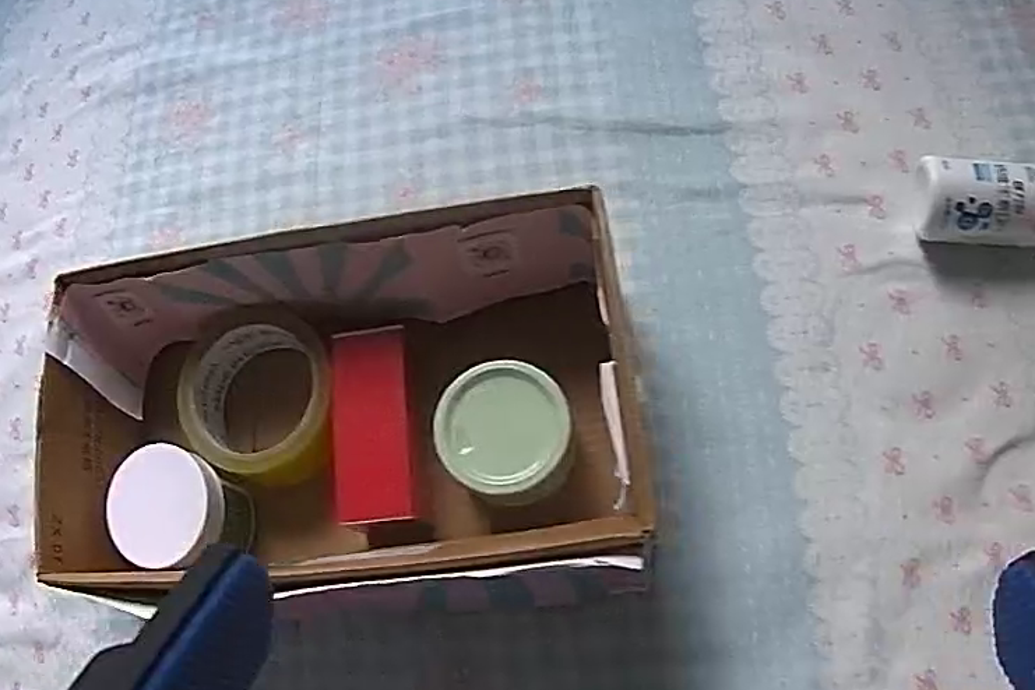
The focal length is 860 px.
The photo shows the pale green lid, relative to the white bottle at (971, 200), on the left.
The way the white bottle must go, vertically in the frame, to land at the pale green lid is down.
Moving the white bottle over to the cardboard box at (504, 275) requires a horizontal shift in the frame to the left.
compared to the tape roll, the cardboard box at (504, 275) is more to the right in this shot.
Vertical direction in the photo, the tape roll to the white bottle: up.
